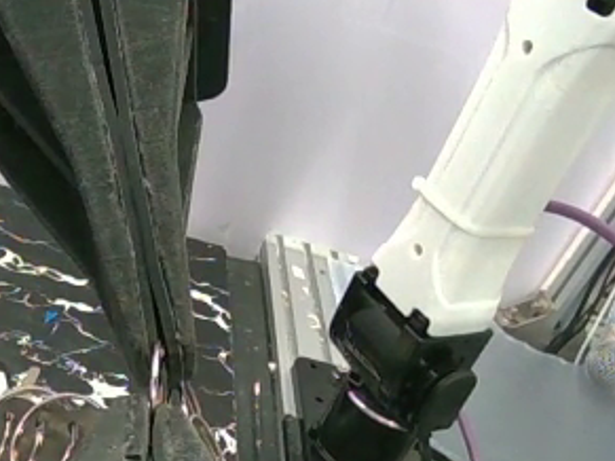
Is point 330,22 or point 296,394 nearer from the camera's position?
point 296,394

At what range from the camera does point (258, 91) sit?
75.1 cm

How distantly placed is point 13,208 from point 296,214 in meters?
0.272

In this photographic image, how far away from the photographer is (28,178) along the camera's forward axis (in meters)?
0.174

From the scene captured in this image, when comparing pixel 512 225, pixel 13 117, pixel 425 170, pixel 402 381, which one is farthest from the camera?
pixel 425 170

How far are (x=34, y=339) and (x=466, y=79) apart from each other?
1.439ft

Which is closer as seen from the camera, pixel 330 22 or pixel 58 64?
pixel 58 64

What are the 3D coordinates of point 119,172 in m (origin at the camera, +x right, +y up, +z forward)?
(-0.033, 0.010, 0.145)

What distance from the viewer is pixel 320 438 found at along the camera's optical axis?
0.574 m

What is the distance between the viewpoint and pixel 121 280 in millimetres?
145

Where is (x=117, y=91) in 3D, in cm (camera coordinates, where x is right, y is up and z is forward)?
(-3.3, 2.4, 14.4)

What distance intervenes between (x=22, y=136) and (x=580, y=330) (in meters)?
0.780

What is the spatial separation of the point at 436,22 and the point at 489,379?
0.313m

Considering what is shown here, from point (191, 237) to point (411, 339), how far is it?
0.337 metres

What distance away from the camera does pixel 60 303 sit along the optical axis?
24.01 inches

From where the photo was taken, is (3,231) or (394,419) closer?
(394,419)

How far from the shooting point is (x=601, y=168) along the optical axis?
82.7 centimetres

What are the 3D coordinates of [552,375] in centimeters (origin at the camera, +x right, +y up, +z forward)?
(22.7, -13.8, 81.7)

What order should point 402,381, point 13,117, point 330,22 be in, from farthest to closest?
point 330,22
point 402,381
point 13,117

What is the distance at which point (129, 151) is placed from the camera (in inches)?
5.72

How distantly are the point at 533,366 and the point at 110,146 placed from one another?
73.4 centimetres

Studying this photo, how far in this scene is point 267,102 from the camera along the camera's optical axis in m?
0.758

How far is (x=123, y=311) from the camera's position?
14.5 centimetres
